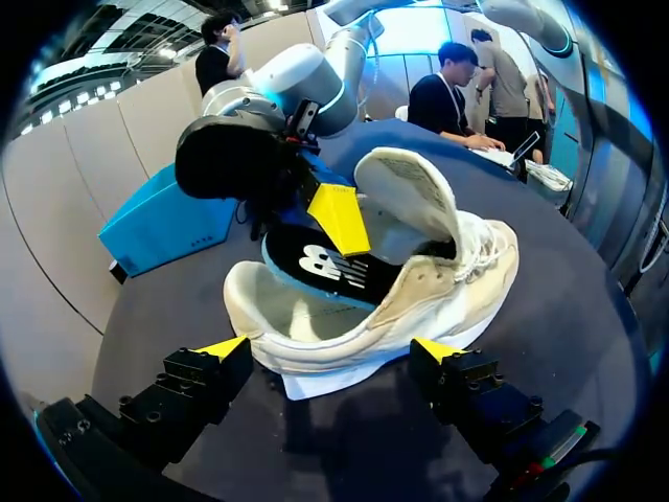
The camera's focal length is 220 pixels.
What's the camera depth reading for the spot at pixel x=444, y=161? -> 0.445 meters
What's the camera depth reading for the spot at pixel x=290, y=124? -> 0.139 meters
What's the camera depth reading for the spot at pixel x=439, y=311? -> 0.137 meters
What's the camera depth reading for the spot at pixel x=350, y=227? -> 0.119 meters
